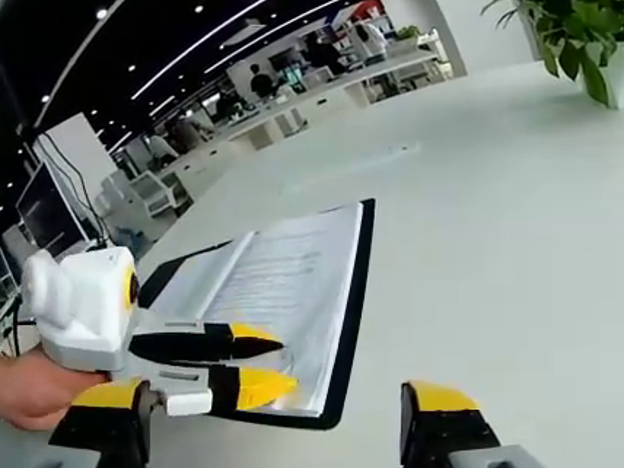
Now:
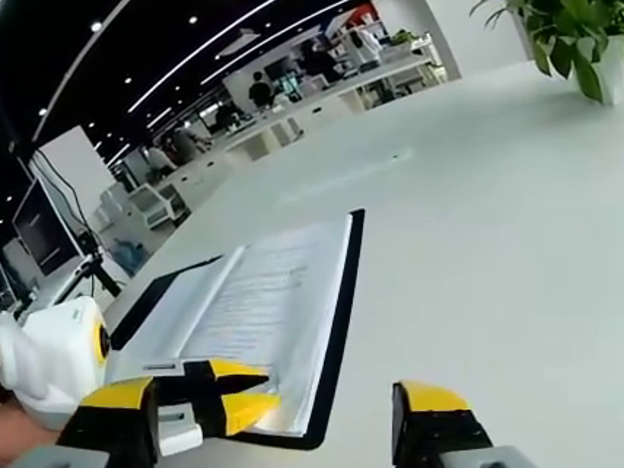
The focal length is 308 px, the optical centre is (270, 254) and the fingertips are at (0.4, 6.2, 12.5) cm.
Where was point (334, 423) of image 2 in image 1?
[349, 406]
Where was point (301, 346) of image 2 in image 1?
[315, 329]
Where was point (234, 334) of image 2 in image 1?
[246, 316]
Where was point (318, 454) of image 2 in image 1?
[333, 434]
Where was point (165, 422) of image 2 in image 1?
[180, 379]
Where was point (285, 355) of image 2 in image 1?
[300, 338]
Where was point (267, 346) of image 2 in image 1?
[281, 328]
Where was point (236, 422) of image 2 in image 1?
[250, 397]
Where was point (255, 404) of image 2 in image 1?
[270, 381]
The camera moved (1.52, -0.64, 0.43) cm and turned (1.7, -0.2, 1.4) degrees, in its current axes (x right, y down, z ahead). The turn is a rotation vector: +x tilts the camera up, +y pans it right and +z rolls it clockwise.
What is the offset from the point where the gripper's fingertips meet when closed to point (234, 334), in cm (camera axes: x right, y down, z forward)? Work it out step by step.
Match in image 1: (246, 316)
Lens distortion: small
Corrected for the turn = (246, 316) rotated by (-1.7, 0.2, -1.4) degrees = (249, 326)
Shift in x = 249 − 234 = 15 px
Pixels from centre = 249 − 270 = -21 px
Depth = (focal length × move right − pixels from centre × move ahead) / shift = (308 × 1.52 − (-21) × 0.43) / 15 = (468.16 − (-9.03)) / 15 = 477.19 / 15 = 31.8 cm
Right of the camera ≈ -3.9 cm
Down from the camera ≈ 8.6 cm
Offset = (right, down, depth) − fingertips = (-3.9, 8.6, 31.8) − (0.4, 6.2, 12.5) = (-4.3, 2.4, 19.3) cm
Between the fingers? no
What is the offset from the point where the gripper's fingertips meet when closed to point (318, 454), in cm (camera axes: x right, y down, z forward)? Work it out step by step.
Match in image 1: (333, 434)
Lens distortion: too large to triangulate
Estimated depth ≈ 17.0 cm
Right of the camera ≈ 3.2 cm
Down from the camera ≈ 13.2 cm
Offset = (right, down, depth) − fingertips = (3.2, 13.2, 17.0) − (0.4, 6.2, 12.5) = (2.8, 7.0, 4.5) cm
Between the fingers? no
